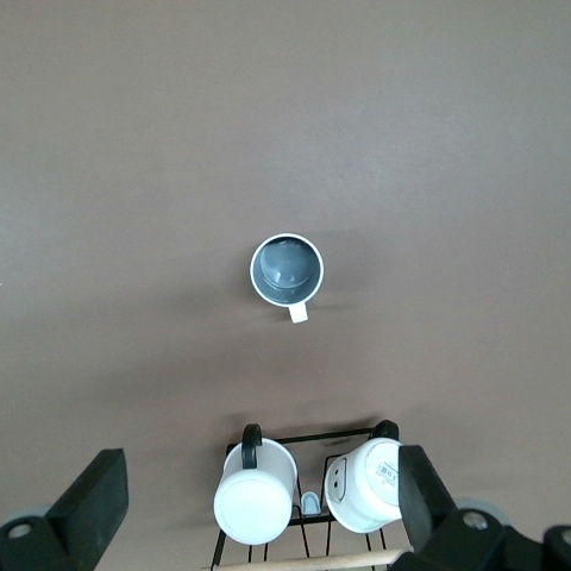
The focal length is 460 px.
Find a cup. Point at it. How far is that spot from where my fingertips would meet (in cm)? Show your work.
Where the fingertips would meet: pixel (262, 454), depth ≈ 16.4 cm
Cup: pixel (286, 264), depth ≈ 60.9 cm
Ahead = object depth - fingertip depth = 60.9 - 16.4 = 44.5 cm
Right of the fingertips ≈ 0.1 cm
Down from the fingertips ≈ -9.0 cm
Distance = sqrt(ahead^2 + right^2 + down^2) = sqrt(44.5^2 + 0.1^2 + (-9.0)^2) = 45.4 cm
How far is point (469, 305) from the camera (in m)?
0.619
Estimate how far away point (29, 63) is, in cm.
57.4
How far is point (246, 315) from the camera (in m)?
0.626
